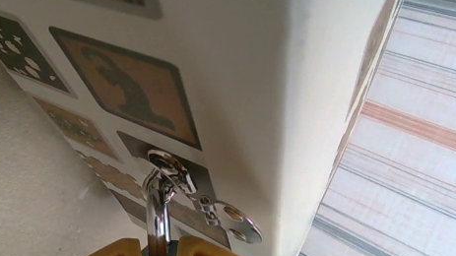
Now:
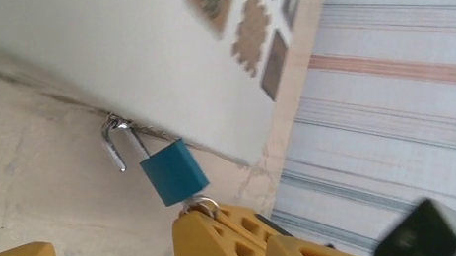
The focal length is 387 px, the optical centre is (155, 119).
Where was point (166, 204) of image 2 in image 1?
moved
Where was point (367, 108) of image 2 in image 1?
[370, 154]
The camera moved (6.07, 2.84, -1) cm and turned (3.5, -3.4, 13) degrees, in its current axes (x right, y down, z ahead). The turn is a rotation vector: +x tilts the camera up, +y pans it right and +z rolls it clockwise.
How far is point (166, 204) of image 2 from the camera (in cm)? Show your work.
Match in image 1: it moved, so can't triangulate
Depth by eye ≈ 16.1 cm
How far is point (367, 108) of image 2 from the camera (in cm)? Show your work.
Match in image 1: (370, 154)
Lens distortion: small
Corrected for the turn = (370, 154) rotated by (-3.5, 3.4, -13) degrees = (407, 125)
Shift in x = 407 − 367 = 40 px
Pixels from centre = 407 − 155 = 252 px
Depth = (focal length × move right − pixels from centre × move ahead) ÷ shift = (387 × 6.07 − 252 × (-1)) ÷ 40 = (2349.09 − (-252)) ÷ 40 = 2601.09 ÷ 40 = 65.0 cm
